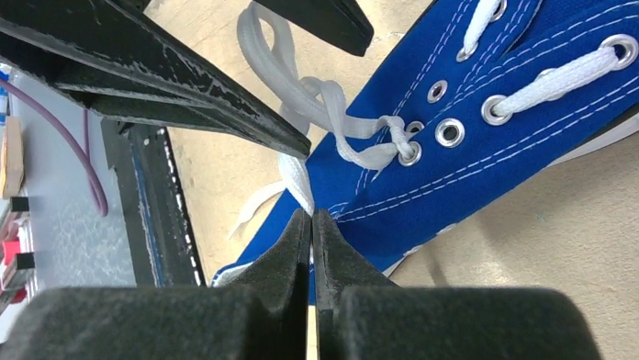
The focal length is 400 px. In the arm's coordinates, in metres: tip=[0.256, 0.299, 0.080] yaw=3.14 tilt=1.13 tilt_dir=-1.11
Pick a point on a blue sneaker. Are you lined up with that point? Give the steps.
Blue sneaker: pixel (550, 44)
Spot straight below the gripper: (409, 209)
Offset right in the picture: about 0.076 m
Offset up in the picture: about 0.050 m
Picture right, in the arm's axes = (cos(yaw), sin(yaw)) = (cos(3.14), sin(3.14)) = (-1.000, 0.002)
Picture up, in the arm's axes = (-sin(yaw), cos(yaw)) = (-0.002, -1.000)
Move = offset right * picture right + offset up * picture up = 0.076 * (-1.000, 0.002) + 0.050 * (-0.002, -1.000) = (-0.076, -0.050) m
New position = tip + move = (0.256, 0.299) + (-0.076, -0.050) = (0.180, 0.249) m
Distance to move = sqrt((-0.076)^2 + (-0.050)^2) = 0.091 m
Lined up (within 0.02 m)? 0.091 >= 0.02, so no
